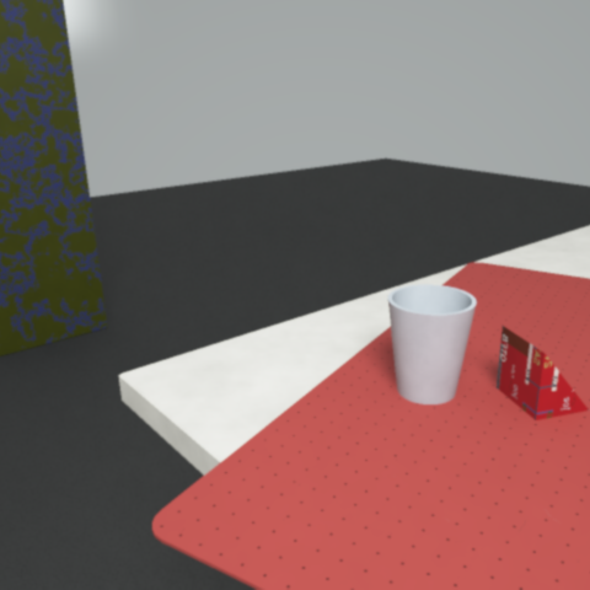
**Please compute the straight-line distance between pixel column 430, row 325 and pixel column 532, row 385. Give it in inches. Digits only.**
3.4

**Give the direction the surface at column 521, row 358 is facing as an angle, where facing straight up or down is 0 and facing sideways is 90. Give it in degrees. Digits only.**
90

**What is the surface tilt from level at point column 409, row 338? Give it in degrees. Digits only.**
83

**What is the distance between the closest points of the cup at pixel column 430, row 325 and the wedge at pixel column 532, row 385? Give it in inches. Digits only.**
1.0

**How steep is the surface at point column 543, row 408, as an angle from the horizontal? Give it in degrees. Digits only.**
90

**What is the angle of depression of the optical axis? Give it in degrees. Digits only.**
20

